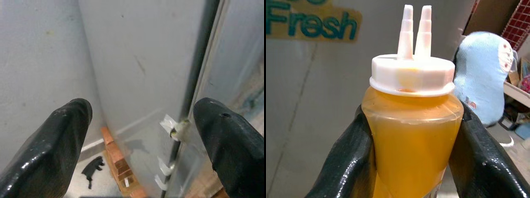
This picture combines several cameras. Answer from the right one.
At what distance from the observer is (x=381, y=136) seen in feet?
0.205

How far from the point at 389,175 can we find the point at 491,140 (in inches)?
1.71

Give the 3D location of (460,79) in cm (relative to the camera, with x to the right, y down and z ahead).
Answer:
(30.9, -9.0, 80.8)

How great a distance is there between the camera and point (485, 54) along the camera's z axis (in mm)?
825

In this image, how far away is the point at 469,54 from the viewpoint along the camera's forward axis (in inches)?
31.72

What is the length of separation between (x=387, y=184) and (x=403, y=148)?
0.075 ft

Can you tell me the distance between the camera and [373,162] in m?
0.065

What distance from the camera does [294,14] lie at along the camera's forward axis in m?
0.201

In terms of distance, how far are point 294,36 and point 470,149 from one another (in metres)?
0.243

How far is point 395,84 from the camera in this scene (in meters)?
0.061

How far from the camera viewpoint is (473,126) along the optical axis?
6.6 centimetres

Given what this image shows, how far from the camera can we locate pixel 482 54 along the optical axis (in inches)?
32.30

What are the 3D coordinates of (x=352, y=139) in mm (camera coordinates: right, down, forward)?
(-16, 15, 61)

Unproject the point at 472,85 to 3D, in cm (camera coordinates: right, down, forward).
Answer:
(36.4, -6.2, 80.5)

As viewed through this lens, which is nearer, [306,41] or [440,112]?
[440,112]

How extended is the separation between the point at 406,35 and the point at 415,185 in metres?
0.064

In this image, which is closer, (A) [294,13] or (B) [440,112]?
(B) [440,112]

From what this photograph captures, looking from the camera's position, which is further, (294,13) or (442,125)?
(294,13)

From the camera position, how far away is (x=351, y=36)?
0.251m

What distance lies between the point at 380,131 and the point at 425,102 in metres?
0.020
